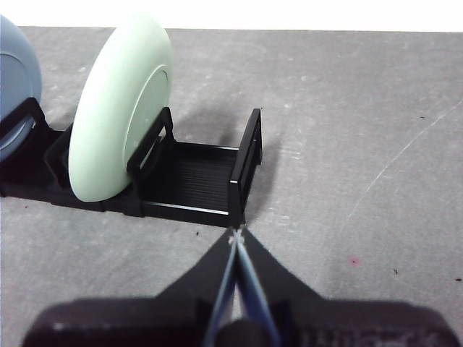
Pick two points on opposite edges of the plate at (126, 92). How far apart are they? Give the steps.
Physical size ~ 17.2 cm
Edges: (76, 195), (159, 25)
Apparent size = sqrt((159 - 76)**2 + (195 - 25)**2) = 189 px
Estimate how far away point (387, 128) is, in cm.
44.2
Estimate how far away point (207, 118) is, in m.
0.493
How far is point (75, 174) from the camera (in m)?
0.274
